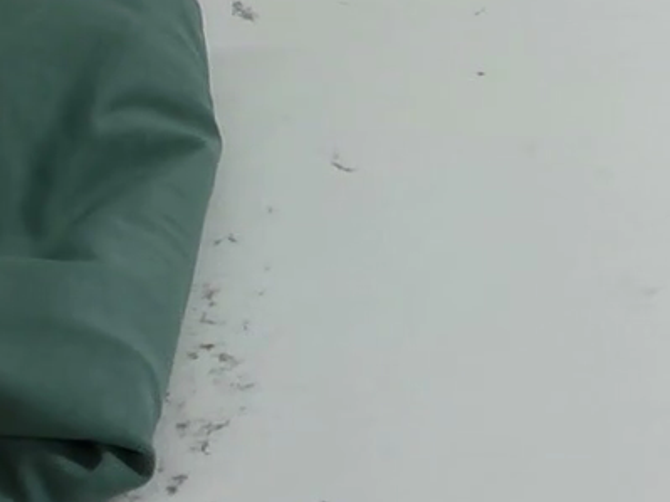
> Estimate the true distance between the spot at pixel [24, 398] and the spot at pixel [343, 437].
Roughly 78 millimetres
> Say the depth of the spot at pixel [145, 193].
Roughly 395 millimetres
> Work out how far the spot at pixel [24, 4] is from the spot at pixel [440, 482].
Roughly 183 millimetres
